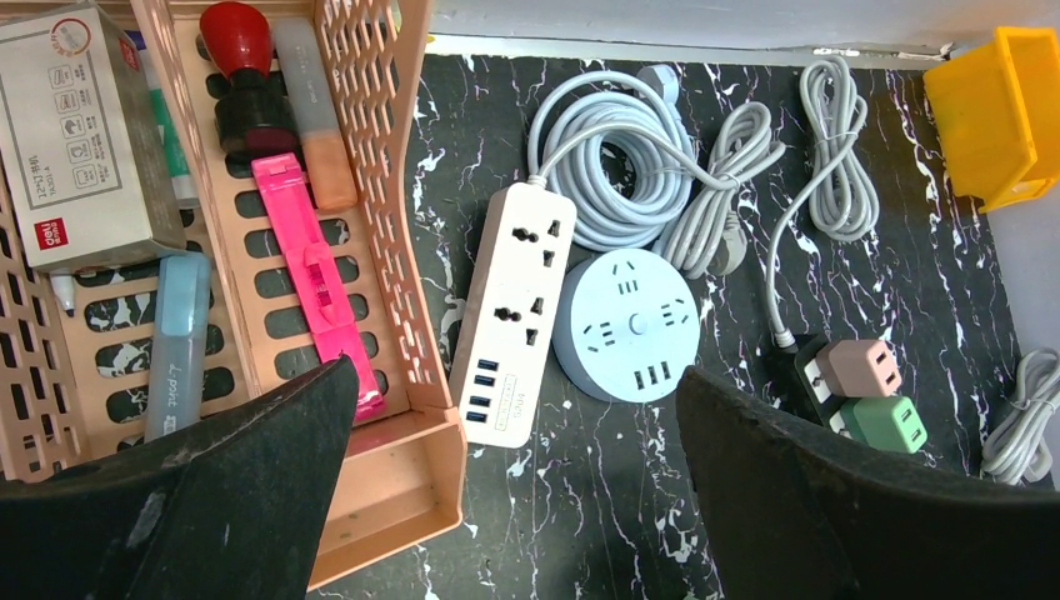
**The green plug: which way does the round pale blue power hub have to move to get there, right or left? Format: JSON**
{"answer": "right"}

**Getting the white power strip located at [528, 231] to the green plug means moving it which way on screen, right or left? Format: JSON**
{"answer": "right"}

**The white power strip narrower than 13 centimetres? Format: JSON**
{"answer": true}

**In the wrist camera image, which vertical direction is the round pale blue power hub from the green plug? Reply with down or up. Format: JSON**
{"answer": "up"}

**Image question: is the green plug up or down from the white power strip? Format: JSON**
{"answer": "down"}

